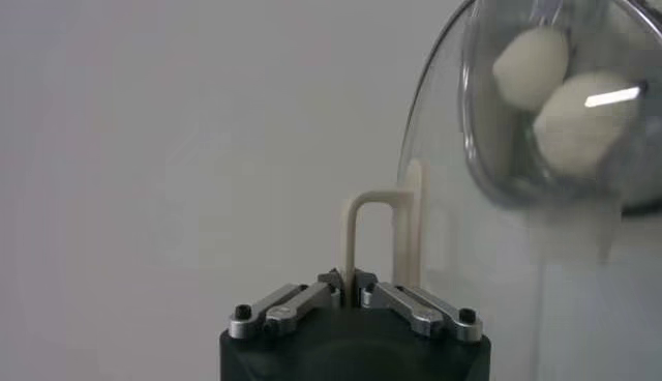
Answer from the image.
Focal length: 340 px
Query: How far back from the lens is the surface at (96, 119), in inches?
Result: 22.4
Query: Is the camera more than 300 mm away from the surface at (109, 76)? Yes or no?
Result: yes
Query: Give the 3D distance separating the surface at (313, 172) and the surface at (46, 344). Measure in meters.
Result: 0.586
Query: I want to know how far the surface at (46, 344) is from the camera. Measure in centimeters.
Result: 62.0
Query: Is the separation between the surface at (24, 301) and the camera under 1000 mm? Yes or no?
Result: yes
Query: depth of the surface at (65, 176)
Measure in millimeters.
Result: 581
